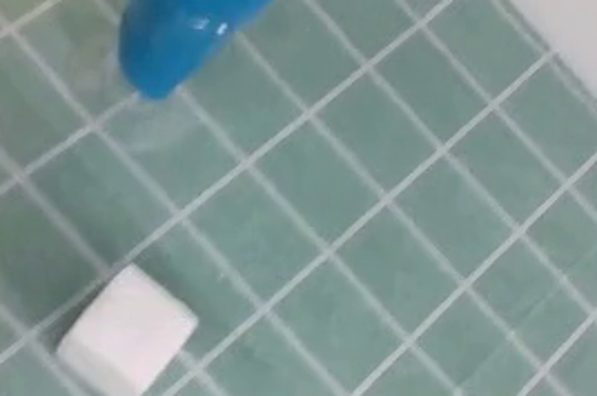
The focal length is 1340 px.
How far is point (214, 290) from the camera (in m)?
0.536
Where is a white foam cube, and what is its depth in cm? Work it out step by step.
Pixel: (136, 325)
Edges: (88, 384), (165, 292)
Size in pixels = √((165 - 88)² + (384 - 292)²) = 120 px
Physical size ≈ 4.6 cm
Distance from the camera = focal length · physical size / size in pixels = 1340 · 4.6 / 120 = 51.4 cm
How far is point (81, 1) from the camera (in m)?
0.555
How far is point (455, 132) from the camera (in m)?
0.609
